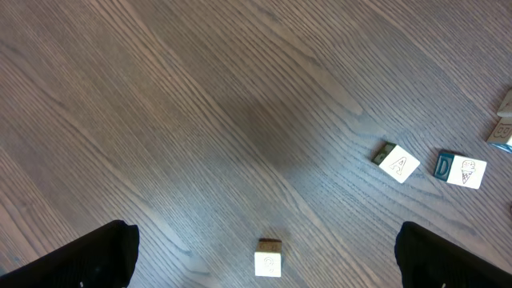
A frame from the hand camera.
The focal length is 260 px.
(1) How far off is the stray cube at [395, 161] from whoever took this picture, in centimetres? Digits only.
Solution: 27
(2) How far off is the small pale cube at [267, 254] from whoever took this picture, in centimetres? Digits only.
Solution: 30
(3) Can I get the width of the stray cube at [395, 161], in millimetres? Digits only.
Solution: 38
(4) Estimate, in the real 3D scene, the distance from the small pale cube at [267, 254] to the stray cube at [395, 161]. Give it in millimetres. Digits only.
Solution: 176
